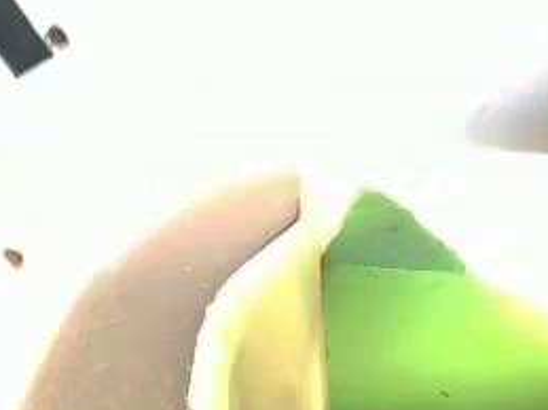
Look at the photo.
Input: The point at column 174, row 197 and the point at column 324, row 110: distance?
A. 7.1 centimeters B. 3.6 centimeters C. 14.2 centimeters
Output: A.
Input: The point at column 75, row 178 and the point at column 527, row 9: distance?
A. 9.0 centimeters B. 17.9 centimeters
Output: B.
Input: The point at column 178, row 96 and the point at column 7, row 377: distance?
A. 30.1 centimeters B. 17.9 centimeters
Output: B.
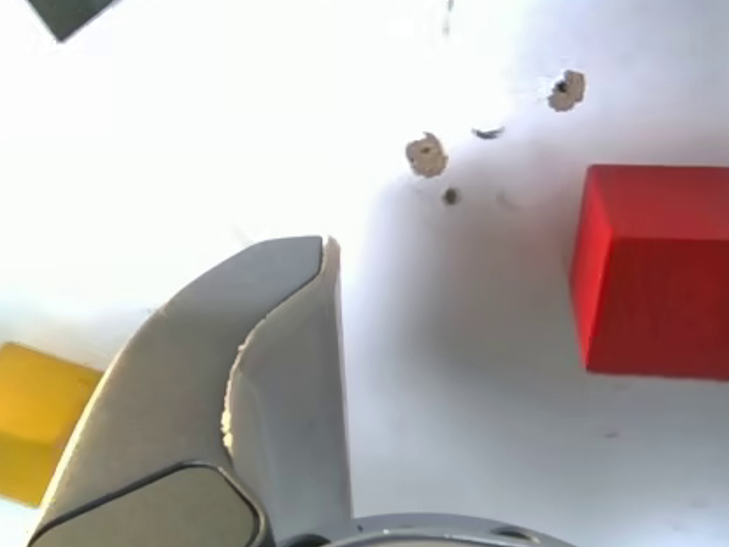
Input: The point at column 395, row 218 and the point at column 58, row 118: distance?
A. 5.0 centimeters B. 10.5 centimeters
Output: B.
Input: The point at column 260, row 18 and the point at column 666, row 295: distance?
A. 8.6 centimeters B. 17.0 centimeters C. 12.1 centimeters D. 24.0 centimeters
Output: C.
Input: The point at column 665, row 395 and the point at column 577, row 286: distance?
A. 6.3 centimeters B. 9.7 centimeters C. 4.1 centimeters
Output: A.
